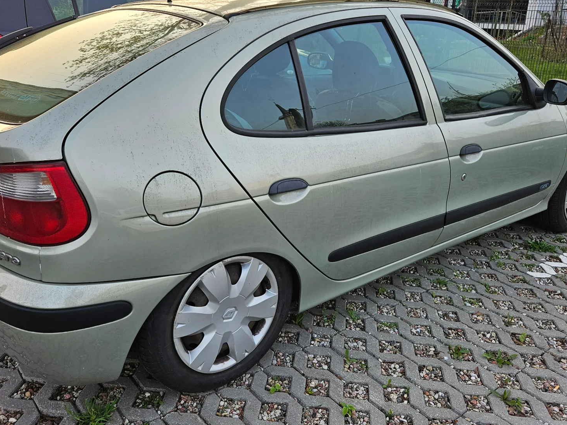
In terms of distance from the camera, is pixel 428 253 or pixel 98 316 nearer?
pixel 98 316

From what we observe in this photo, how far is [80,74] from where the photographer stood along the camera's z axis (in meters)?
2.13

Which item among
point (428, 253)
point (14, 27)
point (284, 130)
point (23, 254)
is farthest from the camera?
point (14, 27)

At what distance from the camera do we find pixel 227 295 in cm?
224

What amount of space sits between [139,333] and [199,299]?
26 cm

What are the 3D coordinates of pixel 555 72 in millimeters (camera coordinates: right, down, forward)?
(5943, -3071, 11166)

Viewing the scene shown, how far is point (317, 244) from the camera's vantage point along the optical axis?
2447 mm

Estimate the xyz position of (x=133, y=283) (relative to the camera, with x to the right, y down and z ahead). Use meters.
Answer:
(-0.54, 0.26, 1.93)

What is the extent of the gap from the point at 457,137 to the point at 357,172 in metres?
0.79

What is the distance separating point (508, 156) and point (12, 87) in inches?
108

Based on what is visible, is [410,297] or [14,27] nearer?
[410,297]

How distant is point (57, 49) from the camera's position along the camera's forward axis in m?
2.47

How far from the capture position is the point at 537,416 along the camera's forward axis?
232cm

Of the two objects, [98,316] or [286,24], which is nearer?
[98,316]

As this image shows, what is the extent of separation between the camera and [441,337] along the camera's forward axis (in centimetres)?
286

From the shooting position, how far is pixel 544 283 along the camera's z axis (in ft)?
11.3

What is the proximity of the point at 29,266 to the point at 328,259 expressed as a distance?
1.30 metres

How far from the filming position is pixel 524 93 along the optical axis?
11.1 feet

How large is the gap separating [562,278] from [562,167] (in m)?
0.82

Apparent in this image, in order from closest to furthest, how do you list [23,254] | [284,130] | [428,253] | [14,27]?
1. [23,254]
2. [284,130]
3. [428,253]
4. [14,27]

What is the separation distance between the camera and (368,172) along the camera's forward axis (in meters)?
2.51

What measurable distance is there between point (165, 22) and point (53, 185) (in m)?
1.08

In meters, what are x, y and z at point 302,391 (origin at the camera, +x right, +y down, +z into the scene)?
(0.09, 0.82, 2.43)
